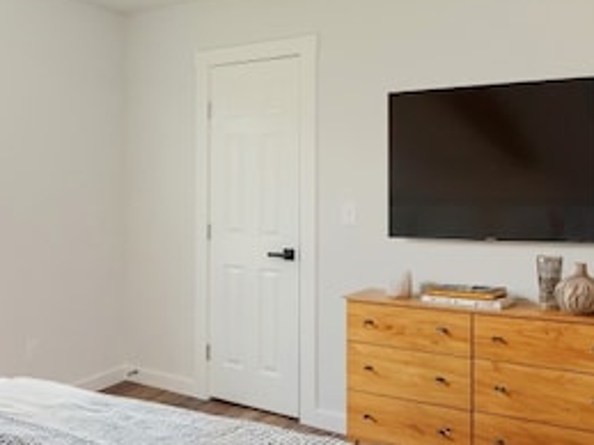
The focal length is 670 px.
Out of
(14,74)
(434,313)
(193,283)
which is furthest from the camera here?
(193,283)

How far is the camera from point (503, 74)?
3.44m

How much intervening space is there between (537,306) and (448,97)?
3.57 feet

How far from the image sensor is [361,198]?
3812 millimetres

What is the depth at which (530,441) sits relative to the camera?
9.82ft

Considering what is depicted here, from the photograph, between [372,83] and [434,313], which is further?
[372,83]

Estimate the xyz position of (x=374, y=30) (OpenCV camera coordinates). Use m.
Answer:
(0.40, -1.06, 3.73)

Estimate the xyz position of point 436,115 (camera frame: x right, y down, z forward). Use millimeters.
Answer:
(686, -553, 3546)

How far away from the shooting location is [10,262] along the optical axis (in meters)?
3.74

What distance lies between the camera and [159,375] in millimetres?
4581

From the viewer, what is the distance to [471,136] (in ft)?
11.4

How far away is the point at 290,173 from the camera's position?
13.2ft

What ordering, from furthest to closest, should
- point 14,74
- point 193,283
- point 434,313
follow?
point 193,283, point 14,74, point 434,313

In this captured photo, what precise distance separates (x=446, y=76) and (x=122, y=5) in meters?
2.17

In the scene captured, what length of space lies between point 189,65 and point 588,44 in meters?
2.30

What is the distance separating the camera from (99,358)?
14.6 feet

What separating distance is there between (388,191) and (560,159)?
84 cm

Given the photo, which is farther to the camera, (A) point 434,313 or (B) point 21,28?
(B) point 21,28

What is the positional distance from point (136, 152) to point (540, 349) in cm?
286

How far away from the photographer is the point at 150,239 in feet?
15.0

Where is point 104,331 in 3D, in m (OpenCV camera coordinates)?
(-1.33, 0.74, 4.49)

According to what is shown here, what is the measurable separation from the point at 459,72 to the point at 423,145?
1.34 feet
